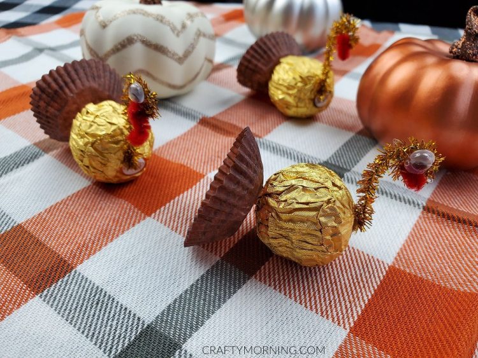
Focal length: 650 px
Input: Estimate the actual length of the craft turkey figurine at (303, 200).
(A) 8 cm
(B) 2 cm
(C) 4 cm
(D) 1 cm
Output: A
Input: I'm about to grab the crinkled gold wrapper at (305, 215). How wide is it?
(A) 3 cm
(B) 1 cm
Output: A
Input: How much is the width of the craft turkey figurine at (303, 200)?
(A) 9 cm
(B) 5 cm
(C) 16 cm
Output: B
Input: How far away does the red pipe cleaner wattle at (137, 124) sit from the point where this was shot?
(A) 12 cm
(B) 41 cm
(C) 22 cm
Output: C
